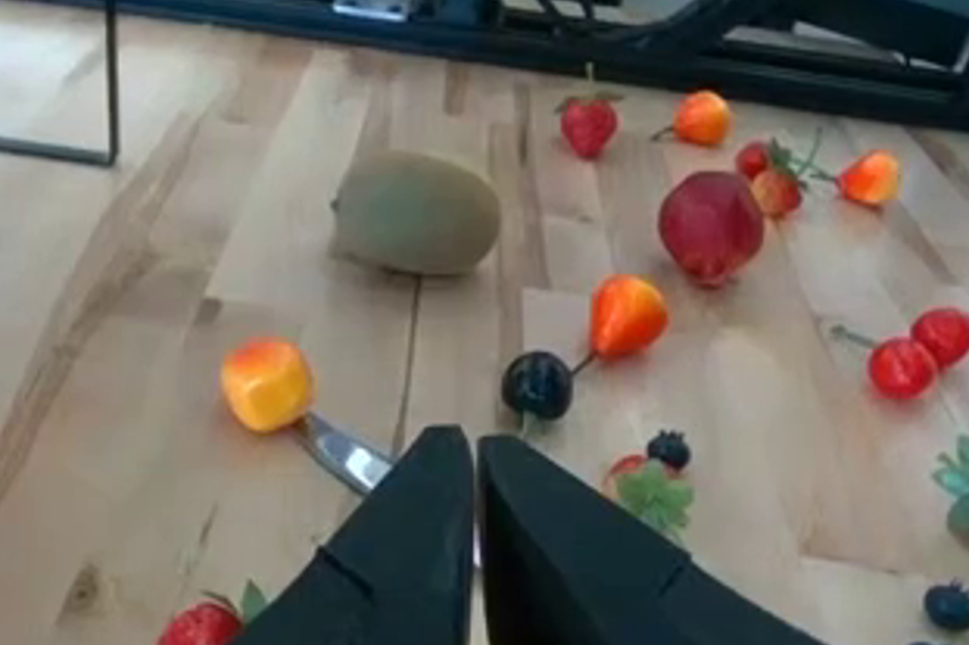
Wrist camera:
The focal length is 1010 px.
Suppose the image were accidentally flipped left-to-right. On which side of centre would the red apple-like ball at (708,213) then be, right or left? Answer: Left
Which side of the red apple-like ball at (708,213) do I nudge, left or right, so it ends up farther from the middle of the image? Answer: Left
